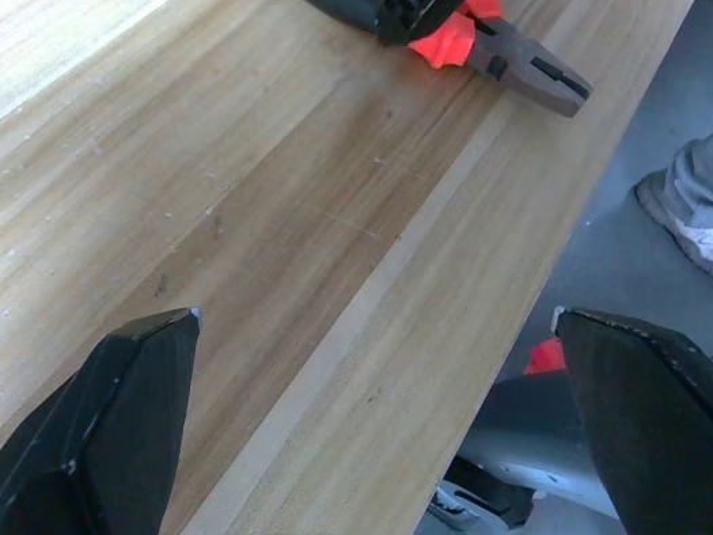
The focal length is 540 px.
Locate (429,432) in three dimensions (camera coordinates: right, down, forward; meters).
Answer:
(0.024, 0.054, 0.176)

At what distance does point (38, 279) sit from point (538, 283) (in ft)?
0.571

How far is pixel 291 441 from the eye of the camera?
162 mm

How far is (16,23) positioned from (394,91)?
145 mm

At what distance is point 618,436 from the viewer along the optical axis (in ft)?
0.276

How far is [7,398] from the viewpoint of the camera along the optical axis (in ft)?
0.466

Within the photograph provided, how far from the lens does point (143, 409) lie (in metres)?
0.072

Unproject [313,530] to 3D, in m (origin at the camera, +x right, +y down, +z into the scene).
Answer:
(-0.013, 0.077, 0.153)

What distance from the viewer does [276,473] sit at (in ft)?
0.515

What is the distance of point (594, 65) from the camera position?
268mm

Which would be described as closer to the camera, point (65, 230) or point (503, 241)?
point (65, 230)

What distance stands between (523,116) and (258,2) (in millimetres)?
125

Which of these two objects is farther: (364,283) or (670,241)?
(670,241)

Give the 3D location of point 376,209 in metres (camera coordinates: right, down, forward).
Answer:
(0.007, -0.021, 0.201)

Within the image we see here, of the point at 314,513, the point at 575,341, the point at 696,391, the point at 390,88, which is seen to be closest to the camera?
the point at 696,391

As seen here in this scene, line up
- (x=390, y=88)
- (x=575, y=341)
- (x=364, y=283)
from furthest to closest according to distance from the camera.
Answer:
(x=390, y=88) > (x=364, y=283) > (x=575, y=341)

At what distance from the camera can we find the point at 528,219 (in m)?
0.219

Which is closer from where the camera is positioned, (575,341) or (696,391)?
(696,391)

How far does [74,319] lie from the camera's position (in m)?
0.155

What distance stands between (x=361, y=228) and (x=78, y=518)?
14.7 centimetres

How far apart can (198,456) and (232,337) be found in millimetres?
37

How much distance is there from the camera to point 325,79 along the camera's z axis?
219 mm

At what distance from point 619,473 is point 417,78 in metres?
0.188
